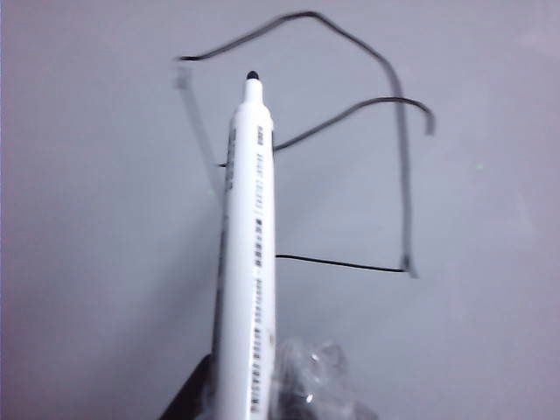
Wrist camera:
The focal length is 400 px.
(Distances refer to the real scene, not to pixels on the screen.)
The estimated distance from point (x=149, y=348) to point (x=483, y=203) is 313 mm.
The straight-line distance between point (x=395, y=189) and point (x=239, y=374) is 170 mm.
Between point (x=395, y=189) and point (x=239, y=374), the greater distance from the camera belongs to point (x=395, y=189).
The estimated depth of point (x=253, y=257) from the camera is 103 mm.
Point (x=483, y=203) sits 220 mm from the camera.
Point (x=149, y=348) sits 375 mm from the camera.
